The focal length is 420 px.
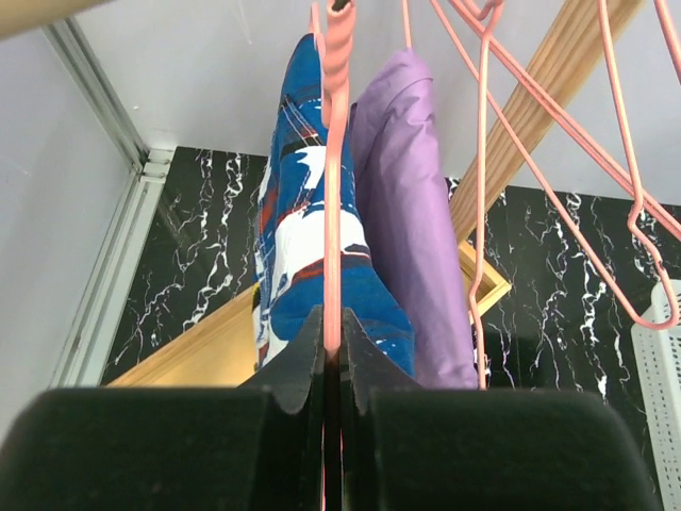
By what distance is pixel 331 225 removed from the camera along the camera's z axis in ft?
0.37

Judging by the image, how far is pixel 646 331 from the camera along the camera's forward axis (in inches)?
23.33

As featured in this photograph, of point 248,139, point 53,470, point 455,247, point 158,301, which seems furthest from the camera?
point 248,139

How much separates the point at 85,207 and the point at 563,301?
76.1 cm

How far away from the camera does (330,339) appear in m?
0.11

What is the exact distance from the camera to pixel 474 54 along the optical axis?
1.692 ft

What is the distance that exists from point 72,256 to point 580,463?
2.334 ft

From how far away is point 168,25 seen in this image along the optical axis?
0.52 m

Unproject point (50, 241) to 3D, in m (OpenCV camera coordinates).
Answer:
(-0.395, -0.025, 0.556)

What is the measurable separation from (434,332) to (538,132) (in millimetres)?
239

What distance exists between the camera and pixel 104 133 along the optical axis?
643 millimetres

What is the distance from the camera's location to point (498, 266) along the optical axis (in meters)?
0.68

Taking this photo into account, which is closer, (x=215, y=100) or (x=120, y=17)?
(x=120, y=17)

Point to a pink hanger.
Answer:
[332,201]

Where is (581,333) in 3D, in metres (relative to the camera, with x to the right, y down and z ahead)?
(0.374, 0.116, 0.642)

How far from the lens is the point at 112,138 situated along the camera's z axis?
0.67m

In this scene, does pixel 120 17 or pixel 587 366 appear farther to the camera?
pixel 587 366

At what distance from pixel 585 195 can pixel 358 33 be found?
52.2 cm
